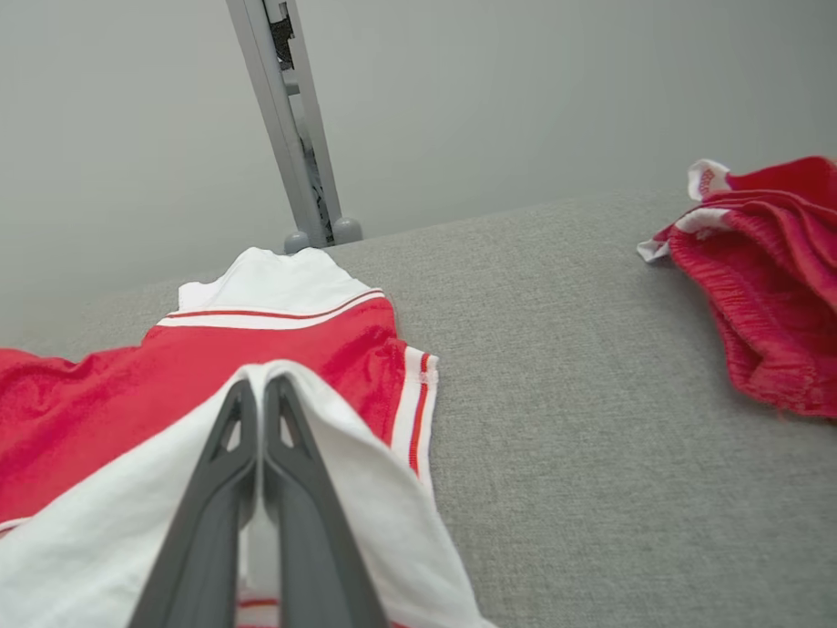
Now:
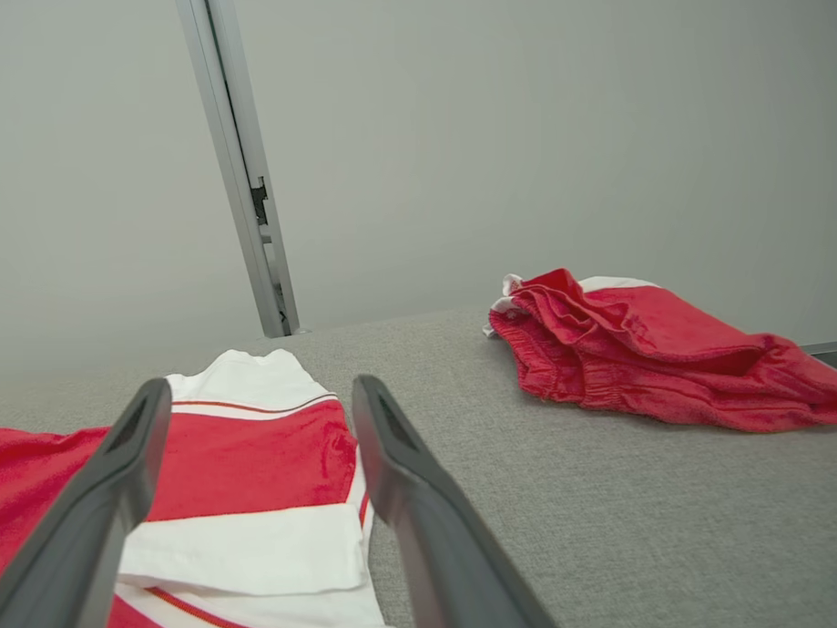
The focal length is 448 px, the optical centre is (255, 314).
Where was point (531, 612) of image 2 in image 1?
on the gripper
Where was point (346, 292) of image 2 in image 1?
[402, 163]
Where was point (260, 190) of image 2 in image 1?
[282, 24]
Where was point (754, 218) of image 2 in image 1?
out of view
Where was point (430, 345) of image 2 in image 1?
[551, 277]
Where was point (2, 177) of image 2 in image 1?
out of view
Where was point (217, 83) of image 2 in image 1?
out of view
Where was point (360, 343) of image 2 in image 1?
[437, 268]
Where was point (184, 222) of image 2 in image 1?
[183, 85]
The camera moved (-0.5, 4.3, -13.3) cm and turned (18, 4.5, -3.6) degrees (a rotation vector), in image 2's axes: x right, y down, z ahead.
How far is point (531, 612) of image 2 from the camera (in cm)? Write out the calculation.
Match in image 1: it moves with the camera, so can't triangulate
Depth by eye ≈ 5.5 cm
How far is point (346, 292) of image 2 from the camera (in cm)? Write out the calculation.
Match in image 1: (402, 163)
Lens distortion: small
Corrected for the turn = (402, 163) rotated by (-18, -4.5, 3.6) degrees = (362, 318)
Disparity in y = 318 − 292 = 26 px
Pixels from centre = 318 − 314 = 4 px
Depth = (focal length × move down − pixels from centre × move ahead) / disparity = (448 × 4.3 − 4 × (-13.3)) / 26 = (1926.4 − (-53.2)) / 26 = 1979.6 / 26 = 76.1 cm
